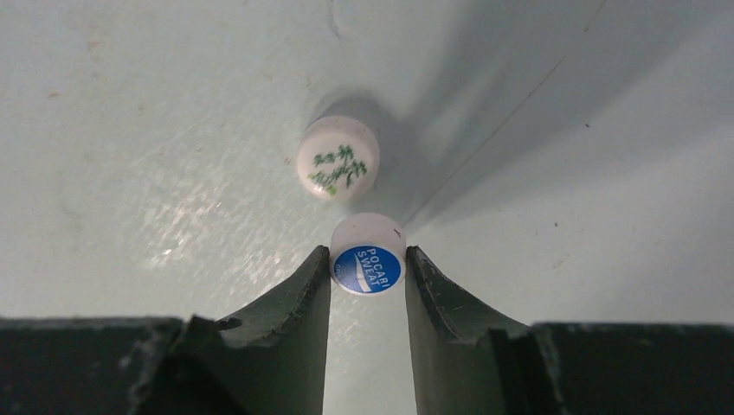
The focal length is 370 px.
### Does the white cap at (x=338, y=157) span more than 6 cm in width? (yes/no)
no

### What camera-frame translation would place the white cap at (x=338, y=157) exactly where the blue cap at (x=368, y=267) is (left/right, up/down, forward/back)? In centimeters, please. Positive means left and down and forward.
(-1.0, 3.9, 0.3)

